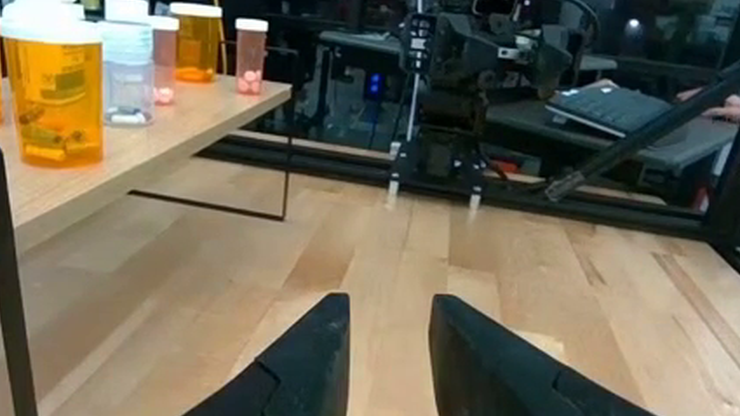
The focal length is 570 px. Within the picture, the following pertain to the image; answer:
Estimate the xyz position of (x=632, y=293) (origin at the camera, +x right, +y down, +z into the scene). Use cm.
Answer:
(24.8, 8.1, 54.3)

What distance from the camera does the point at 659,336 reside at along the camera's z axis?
47.4cm

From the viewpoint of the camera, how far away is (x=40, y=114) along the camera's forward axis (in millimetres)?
254

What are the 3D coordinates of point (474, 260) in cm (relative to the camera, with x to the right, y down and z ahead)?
(10.2, 5.2, 56.2)

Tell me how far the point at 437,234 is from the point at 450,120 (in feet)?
0.584

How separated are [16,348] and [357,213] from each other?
445 mm

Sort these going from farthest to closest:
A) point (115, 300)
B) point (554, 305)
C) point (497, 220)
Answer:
1. point (497, 220)
2. point (554, 305)
3. point (115, 300)

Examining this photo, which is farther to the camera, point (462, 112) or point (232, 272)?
point (462, 112)

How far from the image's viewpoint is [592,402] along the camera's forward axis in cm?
6.4

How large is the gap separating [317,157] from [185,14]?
0.307m

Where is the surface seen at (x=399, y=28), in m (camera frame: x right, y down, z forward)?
(0.064, -0.401, 1.282)

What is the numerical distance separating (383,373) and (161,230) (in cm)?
27.1

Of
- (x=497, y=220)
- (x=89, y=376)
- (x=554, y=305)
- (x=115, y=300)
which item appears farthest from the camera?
(x=497, y=220)

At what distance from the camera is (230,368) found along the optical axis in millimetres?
360

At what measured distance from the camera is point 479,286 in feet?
1.682

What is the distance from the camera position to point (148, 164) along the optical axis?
0.291 metres

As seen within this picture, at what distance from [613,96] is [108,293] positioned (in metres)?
0.879

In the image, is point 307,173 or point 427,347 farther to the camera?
point 307,173

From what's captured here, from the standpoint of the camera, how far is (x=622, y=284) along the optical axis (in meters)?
0.556

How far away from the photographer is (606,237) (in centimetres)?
66.3

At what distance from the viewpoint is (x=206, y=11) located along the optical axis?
1.640ft

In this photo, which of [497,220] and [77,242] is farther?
[497,220]

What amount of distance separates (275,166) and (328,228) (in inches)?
7.37
